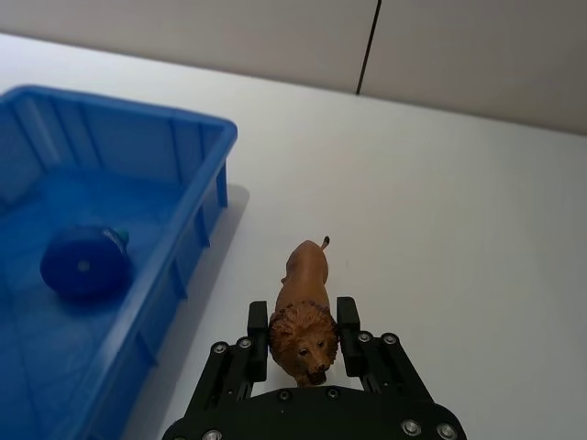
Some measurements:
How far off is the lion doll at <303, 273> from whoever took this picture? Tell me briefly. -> The z-distance from the camera to the lion doll at <303, 273> is 17.9 centimeters.
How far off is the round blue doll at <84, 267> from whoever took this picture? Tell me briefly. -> The z-distance from the camera to the round blue doll at <84, 267> is 22.6 centimeters.
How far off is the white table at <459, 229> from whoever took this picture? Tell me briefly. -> The z-distance from the camera to the white table at <459, 229> is 32.9 centimeters.
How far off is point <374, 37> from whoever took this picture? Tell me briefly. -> The z-distance from the camera to point <374, 37> is 43.5 centimeters.
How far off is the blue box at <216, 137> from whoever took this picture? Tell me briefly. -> The z-distance from the camera to the blue box at <216, 137> is 28.0 centimeters.
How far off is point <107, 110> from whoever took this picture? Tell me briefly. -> The z-distance from the camera to point <107, 110> is 27.9 centimeters.
